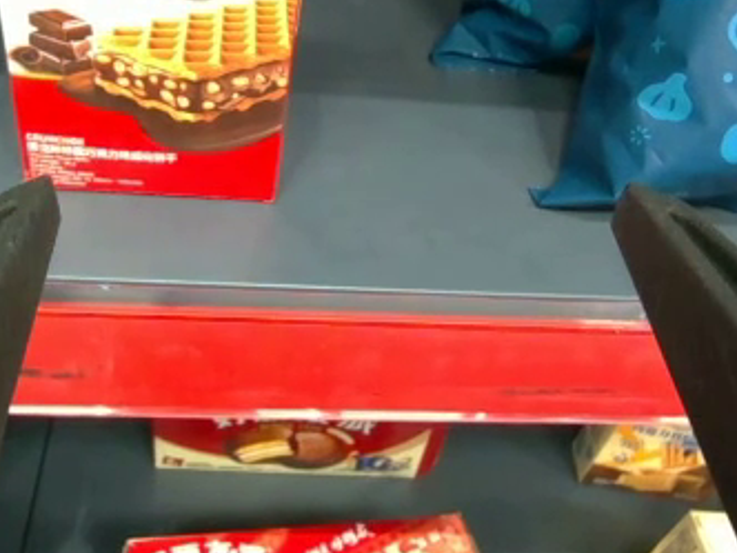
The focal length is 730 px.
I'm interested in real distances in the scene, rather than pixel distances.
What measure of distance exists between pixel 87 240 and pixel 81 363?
0.157ft

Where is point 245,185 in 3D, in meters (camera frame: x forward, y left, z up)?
(0.306, 0.053, 0.039)

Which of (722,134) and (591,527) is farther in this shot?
(591,527)

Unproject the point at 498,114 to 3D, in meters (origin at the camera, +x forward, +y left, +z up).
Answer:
(0.393, -0.068, 0.087)

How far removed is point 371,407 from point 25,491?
1.654ft

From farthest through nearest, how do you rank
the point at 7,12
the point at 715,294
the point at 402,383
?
the point at 402,383
the point at 7,12
the point at 715,294

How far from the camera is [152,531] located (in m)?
0.655

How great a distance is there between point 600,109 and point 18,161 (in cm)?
26.3

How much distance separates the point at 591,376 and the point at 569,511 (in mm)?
494

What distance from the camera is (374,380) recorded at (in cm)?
29.2

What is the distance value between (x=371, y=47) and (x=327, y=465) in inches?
17.02

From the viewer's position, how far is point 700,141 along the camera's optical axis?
0.312 m

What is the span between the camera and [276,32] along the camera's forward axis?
260 mm

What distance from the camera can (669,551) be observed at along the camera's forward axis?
67.9 centimetres

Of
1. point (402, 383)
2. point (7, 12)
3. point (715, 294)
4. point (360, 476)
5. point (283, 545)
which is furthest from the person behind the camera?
point (360, 476)

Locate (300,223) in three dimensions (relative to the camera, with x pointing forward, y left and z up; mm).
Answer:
(304, 29, 22)

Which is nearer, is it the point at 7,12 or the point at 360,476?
the point at 7,12

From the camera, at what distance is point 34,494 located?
25.89 inches

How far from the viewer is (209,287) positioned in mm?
267

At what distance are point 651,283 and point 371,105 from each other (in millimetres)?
281

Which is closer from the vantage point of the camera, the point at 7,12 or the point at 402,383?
the point at 7,12

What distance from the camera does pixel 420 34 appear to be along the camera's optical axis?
45.3 centimetres

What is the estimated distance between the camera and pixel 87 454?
2.267 ft
